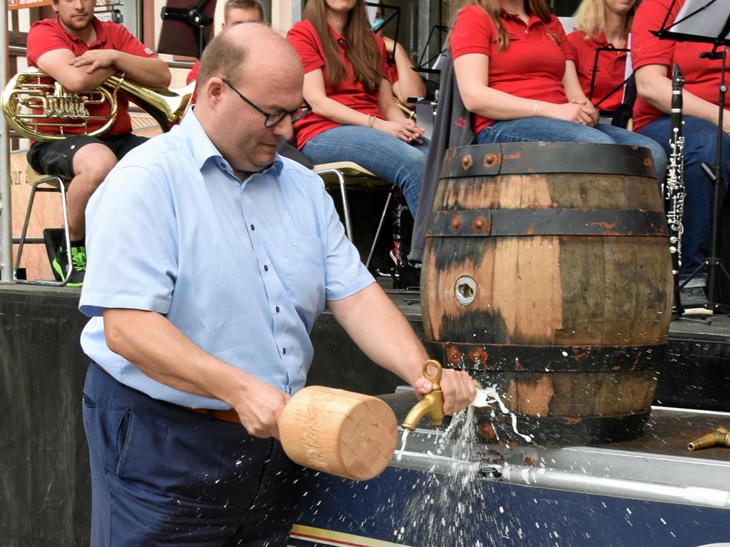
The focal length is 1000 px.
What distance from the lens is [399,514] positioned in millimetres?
2349

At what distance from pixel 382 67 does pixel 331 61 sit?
0.37 m

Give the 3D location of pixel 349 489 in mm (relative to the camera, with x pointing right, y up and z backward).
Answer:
(-36, -523, -2411)

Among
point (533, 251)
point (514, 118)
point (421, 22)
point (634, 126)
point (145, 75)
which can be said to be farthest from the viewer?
point (421, 22)

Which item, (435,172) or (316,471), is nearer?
(316,471)

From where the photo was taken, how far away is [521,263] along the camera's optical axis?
2.25 m

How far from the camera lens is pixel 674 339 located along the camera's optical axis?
9.17 feet

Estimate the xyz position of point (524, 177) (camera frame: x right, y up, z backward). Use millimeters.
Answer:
(369, 223, -2310)

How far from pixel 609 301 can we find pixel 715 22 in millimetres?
1801

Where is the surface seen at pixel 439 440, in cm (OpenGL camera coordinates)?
(18, -40, -235)

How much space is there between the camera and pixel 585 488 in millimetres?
2086

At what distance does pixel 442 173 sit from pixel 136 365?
0.96 m

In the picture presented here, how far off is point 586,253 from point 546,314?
0.17 m

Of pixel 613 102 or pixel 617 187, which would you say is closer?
pixel 617 187

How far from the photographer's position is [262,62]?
2.16m

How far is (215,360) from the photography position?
1.93 m

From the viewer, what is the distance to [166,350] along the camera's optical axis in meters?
1.96

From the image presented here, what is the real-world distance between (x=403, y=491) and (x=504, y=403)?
315mm

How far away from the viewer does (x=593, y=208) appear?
2.27 m

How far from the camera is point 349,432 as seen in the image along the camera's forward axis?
1712mm

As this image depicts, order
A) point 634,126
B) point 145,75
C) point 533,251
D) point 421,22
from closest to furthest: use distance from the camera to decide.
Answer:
1. point 533,251
2. point 634,126
3. point 145,75
4. point 421,22

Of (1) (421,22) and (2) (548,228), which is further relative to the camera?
(1) (421,22)

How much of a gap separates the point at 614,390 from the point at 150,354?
3.45 ft
